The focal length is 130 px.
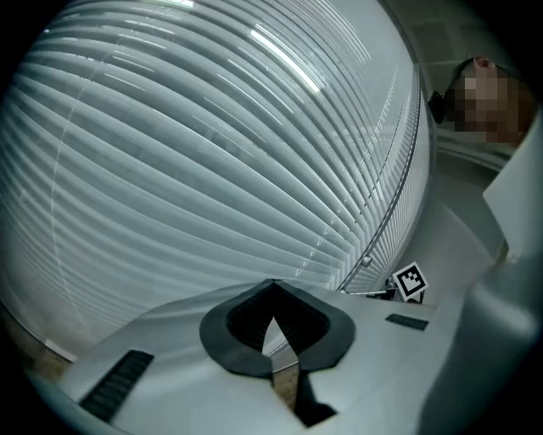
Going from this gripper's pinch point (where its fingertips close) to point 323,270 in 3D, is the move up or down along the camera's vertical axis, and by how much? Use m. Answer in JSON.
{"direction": "down", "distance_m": 0.072}

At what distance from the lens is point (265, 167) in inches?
5.68

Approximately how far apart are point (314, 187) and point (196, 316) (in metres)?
0.27

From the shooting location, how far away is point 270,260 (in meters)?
0.19

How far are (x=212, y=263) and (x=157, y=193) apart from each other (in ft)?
0.34

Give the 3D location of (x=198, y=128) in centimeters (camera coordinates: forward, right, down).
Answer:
(10.1, -7.1, -8.6)

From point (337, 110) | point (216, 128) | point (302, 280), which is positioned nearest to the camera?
point (216, 128)

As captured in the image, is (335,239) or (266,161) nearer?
(266,161)

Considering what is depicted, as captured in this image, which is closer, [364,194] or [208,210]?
[208,210]

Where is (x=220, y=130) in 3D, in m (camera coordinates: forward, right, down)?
(0.105, -0.050, -0.083)

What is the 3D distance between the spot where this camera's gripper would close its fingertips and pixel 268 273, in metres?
0.10

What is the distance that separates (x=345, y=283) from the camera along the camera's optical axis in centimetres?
29.8

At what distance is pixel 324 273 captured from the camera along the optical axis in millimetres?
280

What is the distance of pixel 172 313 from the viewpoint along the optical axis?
0.442ft

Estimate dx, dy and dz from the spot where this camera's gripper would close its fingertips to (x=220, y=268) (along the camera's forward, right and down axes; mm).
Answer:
(45, -76, 14)

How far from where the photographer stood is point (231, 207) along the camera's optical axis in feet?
0.47

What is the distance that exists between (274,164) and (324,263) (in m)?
0.24

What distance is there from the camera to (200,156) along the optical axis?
0.11 metres

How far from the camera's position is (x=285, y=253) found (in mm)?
201

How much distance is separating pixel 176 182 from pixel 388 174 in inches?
18.20

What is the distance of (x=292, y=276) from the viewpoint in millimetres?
228

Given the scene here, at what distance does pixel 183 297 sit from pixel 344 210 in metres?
0.32

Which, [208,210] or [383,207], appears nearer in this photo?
[208,210]

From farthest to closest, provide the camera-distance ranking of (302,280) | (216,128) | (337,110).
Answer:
(302,280), (337,110), (216,128)

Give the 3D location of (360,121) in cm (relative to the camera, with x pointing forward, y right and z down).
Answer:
(17.5, 16.1, -17.4)

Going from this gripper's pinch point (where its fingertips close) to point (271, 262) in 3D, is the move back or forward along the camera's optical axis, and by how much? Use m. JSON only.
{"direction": "forward", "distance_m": 0.082}

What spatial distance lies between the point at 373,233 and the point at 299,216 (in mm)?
254
